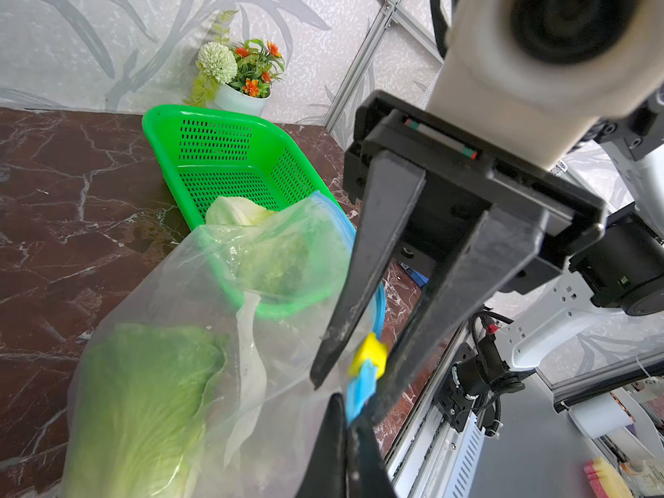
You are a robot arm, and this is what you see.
Is pixel 328,157 nearer the camera than pixel 364,200, or is it the reverse?
pixel 364,200
Say the depth of pixel 560,248. I need it in centimetres.
10.6
Which of these is closer to the viewer: pixel 633,105 or pixel 325,357?
pixel 633,105
Is the camera more than 20 cm away from pixel 652,272?
yes
Estimate the distance between the camera and pixel 618,416. I need it in centimetres.
61.6
For the log: distance between pixel 560,248 and pixel 325,357? I need it in centimetres.
10.0
